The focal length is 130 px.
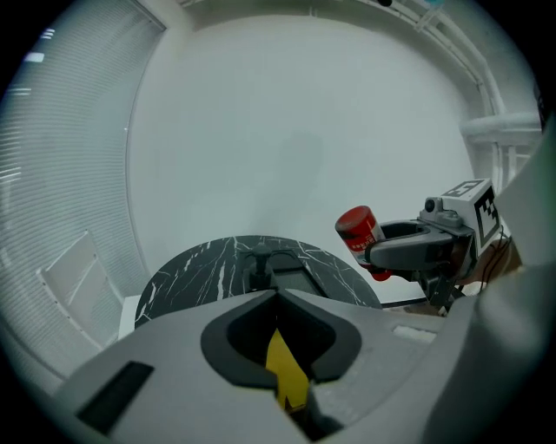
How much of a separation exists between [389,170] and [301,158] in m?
0.604

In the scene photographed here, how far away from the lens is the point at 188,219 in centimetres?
76.5

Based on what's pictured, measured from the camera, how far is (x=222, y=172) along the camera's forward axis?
733 mm

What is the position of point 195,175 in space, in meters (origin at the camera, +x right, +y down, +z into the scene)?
(-0.514, -0.290, 0.712)

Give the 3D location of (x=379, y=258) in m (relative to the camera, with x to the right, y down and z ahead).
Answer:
(0.095, 0.035, 0.103)

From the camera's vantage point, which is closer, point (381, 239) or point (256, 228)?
point (381, 239)

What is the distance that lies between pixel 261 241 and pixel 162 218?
2.407 feet

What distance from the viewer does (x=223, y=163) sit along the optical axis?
722 mm

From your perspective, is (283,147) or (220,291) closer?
(220,291)

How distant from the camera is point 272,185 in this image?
76.4 centimetres

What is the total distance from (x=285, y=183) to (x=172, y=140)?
2.699 ft

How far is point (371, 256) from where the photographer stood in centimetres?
10.8

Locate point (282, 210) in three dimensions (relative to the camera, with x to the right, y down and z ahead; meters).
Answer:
(0.031, -0.072, 0.800)

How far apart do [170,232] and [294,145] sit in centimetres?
100.7

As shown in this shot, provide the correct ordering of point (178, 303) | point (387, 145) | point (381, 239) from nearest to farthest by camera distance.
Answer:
point (381, 239) < point (178, 303) < point (387, 145)

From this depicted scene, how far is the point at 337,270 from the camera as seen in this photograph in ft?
1.690

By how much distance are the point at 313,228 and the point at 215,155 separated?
30.24 inches

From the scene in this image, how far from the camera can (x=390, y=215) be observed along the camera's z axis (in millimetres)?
766

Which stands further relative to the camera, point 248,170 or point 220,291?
point 248,170

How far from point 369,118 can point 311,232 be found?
33.63 inches

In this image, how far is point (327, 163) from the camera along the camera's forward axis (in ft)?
2.351

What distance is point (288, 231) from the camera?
0.831 m

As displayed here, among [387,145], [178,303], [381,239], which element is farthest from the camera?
[387,145]
